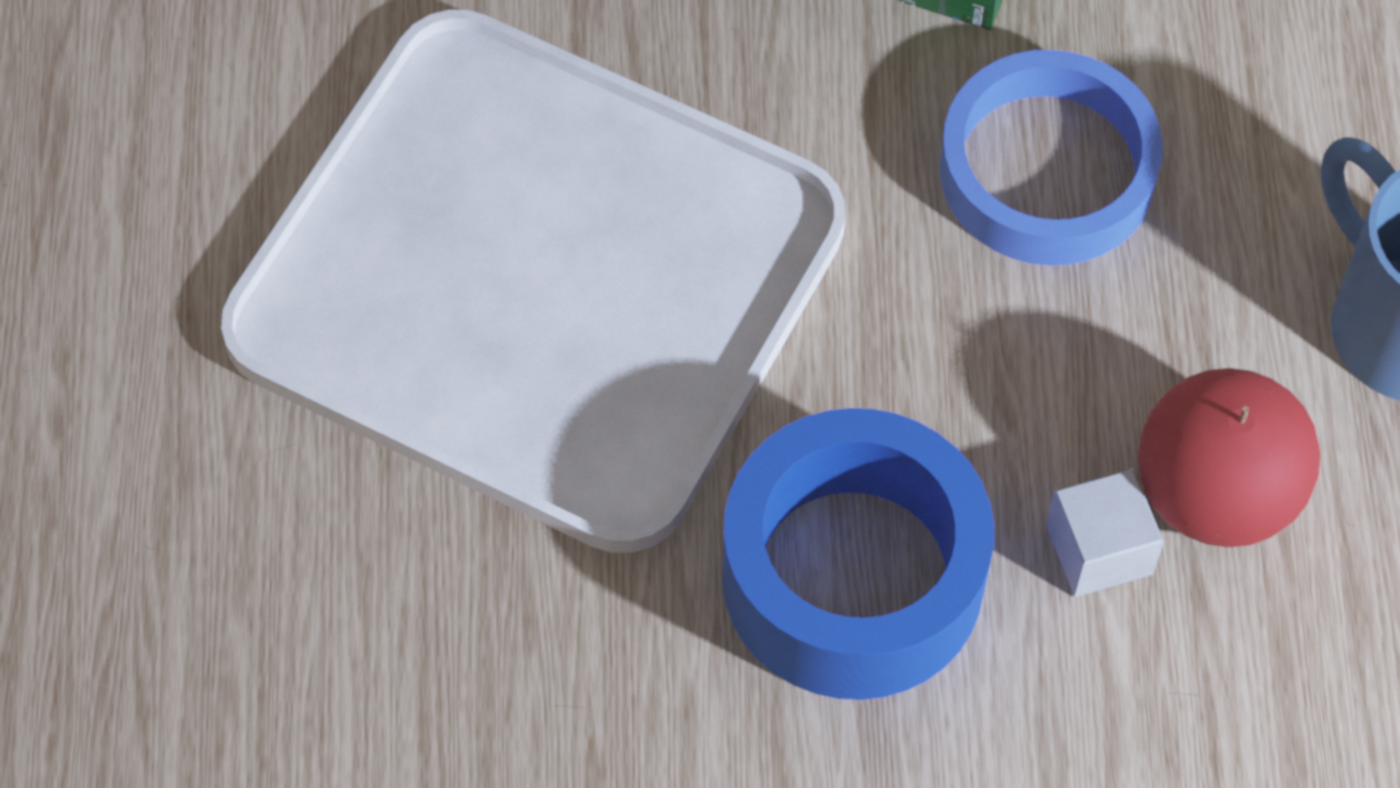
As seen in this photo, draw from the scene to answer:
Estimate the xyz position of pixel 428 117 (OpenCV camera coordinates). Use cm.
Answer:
(-11.8, -12.0, 143.6)

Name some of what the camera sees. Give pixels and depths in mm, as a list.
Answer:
- block (1104, 532): 1316 mm
- tray (536, 279): 1401 mm

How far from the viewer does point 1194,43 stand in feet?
4.792

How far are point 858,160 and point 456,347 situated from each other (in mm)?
195

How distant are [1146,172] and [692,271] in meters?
0.197

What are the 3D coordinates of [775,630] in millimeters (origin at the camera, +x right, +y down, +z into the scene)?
(29, 92, 1286)

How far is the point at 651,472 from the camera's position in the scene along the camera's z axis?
53.56 inches

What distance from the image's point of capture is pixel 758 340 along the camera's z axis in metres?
1.388

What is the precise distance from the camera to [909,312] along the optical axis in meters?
1.399

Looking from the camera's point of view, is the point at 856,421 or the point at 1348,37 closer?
the point at 856,421

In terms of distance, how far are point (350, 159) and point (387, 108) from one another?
0.030m

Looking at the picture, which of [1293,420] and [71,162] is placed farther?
[71,162]

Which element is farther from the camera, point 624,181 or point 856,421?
point 624,181

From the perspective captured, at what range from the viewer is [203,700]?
51.84 inches

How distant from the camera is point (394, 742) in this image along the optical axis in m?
1.310

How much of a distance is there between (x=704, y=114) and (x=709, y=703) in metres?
0.267

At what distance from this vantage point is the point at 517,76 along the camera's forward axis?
144.6 centimetres

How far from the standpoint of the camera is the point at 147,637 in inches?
52.31
